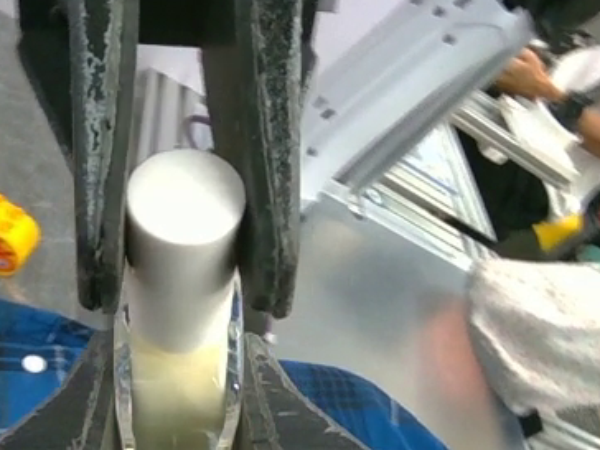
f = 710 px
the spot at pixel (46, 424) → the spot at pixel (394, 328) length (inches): 28.6
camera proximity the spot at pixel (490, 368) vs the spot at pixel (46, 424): spot at pixel (46, 424)
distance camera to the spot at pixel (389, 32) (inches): 18.6
